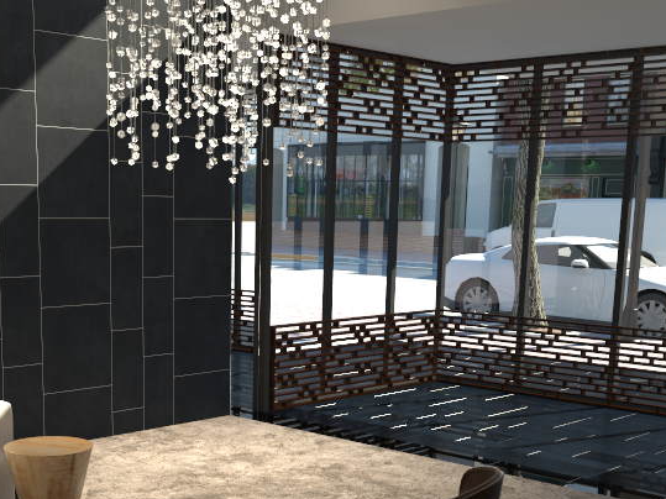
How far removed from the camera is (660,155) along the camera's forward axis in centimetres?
859

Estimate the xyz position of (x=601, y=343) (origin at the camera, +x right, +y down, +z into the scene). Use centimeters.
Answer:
(219, 79, 888)

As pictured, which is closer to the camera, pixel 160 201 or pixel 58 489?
pixel 58 489

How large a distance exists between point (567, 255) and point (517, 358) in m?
0.99

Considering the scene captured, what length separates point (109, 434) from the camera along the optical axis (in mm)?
7117

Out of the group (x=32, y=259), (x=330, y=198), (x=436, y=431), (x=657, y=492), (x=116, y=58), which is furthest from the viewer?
(x=330, y=198)

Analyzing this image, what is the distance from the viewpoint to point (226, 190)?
7.88m

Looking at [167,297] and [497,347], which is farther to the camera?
[497,347]

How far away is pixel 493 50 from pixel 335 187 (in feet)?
5.33

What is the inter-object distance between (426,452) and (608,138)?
10.8ft

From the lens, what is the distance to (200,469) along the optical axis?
20.6 ft

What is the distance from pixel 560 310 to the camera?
9125mm

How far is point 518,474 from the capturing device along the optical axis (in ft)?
21.1

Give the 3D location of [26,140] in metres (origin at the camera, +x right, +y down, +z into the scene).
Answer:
(-1.87, -0.66, 6.59)

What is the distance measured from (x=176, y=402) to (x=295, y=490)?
1.96 meters

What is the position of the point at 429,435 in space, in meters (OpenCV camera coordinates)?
(0.68, 1.32, 7.50)

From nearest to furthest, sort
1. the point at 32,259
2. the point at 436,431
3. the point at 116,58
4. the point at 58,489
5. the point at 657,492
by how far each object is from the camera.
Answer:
the point at 58,489 → the point at 657,492 → the point at 32,259 → the point at 116,58 → the point at 436,431

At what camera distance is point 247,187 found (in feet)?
26.4

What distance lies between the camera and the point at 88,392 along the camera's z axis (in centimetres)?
698

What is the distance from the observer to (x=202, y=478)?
6.07 meters

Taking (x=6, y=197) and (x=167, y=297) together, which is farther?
(x=167, y=297)

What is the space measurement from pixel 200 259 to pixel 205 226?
0.24 metres

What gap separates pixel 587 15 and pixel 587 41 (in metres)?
1.13
